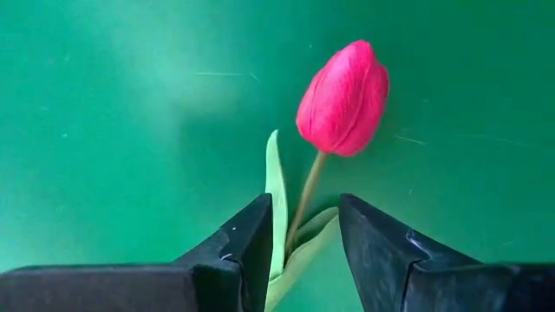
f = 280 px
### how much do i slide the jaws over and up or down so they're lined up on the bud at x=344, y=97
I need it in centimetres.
Right by 1.2 cm, up by 4.2 cm

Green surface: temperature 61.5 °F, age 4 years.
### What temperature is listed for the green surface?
The green surface is listed at 61.5 °F.

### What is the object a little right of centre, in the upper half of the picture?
A pink tulip flower

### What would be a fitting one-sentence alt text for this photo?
A pink tulip lies on a shiny green surface with its stem and leaves between two black gripper fingers.

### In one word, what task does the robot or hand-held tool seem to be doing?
Grasping

